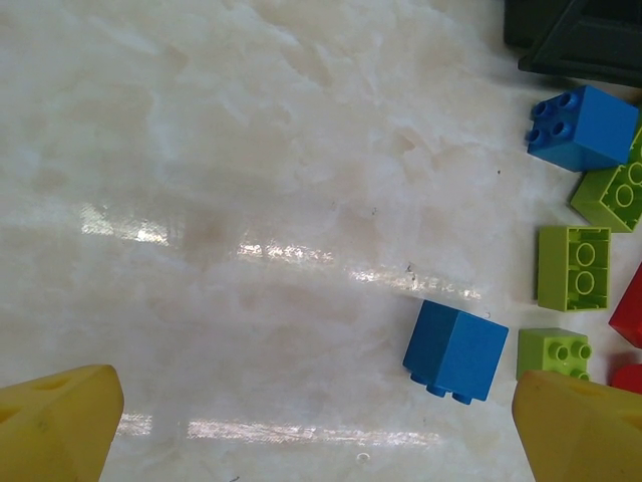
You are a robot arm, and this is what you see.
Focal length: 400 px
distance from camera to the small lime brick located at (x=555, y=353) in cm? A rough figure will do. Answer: 21cm or so.
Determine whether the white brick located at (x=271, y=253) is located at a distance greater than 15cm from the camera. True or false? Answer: This photo doesn't show any white brick.
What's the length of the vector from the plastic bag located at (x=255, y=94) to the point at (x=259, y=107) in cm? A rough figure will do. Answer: I can't tell, because I don't see any plastic bag.
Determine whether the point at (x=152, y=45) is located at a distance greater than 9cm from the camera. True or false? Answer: true
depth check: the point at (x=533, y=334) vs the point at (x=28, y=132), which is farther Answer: It's the point at (x=533, y=334).
